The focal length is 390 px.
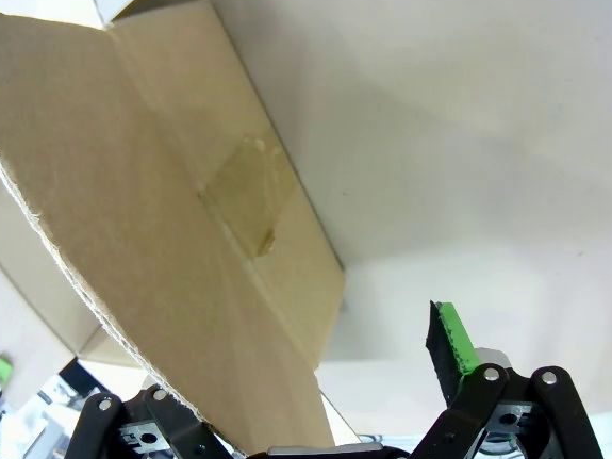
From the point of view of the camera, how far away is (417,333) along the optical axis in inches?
14.18

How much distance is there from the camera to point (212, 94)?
0.699 ft

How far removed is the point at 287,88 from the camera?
0.833 ft

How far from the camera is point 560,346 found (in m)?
0.317

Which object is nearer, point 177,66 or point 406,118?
point 177,66

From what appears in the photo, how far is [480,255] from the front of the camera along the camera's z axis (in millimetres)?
286

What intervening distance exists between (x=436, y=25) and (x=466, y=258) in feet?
0.585

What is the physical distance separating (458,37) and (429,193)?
0.112 m

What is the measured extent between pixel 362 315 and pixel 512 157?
0.677 feet

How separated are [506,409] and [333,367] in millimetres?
364

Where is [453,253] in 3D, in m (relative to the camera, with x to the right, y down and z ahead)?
(0.117, 0.019, 0.293)

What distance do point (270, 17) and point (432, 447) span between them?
0.805 ft

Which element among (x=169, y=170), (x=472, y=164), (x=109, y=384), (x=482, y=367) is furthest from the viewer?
(x=109, y=384)

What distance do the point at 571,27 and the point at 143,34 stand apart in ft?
0.791

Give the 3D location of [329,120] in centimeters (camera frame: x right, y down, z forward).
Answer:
(1.6, -7.4, 25.9)

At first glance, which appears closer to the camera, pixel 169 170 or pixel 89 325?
pixel 169 170

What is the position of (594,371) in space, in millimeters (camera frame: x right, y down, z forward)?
(317, 156, 323)

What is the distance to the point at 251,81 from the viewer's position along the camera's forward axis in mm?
258

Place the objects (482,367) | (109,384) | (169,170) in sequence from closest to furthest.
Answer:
(482,367)
(169,170)
(109,384)

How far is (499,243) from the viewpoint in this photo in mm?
274

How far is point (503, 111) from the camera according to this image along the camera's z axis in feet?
0.711

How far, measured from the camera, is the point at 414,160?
0.257 meters
